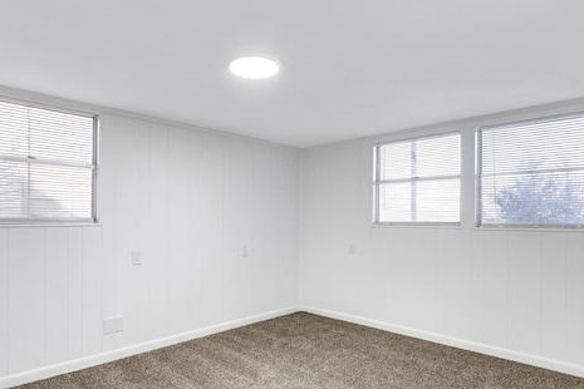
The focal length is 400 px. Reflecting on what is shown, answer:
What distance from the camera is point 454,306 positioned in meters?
4.07

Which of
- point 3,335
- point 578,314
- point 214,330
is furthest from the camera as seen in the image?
point 214,330

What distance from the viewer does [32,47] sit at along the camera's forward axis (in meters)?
2.25

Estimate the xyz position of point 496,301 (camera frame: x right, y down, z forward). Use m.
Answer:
(1.90, 1.01, 3.81)

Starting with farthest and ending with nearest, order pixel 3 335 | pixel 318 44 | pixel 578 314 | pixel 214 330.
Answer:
pixel 214 330 → pixel 578 314 → pixel 3 335 → pixel 318 44

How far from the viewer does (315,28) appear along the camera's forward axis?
2.15m

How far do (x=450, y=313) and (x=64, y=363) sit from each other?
3.63 metres

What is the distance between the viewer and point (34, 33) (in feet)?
6.87

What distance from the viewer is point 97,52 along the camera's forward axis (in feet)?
7.71

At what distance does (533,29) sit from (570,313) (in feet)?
8.01

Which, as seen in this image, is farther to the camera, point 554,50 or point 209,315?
point 209,315

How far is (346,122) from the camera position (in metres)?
4.14

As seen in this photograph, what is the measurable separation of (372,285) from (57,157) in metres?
3.56

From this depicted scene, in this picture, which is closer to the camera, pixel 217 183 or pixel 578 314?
pixel 578 314

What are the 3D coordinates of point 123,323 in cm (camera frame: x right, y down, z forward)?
(-156, 119, 350)

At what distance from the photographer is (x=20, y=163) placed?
298cm

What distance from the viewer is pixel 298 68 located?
270 cm

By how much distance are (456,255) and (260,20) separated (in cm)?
311

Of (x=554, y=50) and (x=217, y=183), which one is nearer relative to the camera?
(x=554, y=50)

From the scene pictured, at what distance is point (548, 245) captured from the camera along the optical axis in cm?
356

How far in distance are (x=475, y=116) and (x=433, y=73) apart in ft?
4.52

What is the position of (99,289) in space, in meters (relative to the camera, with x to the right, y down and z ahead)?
(-1.71, 0.84, 3.36)

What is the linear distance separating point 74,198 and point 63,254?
1.59 ft
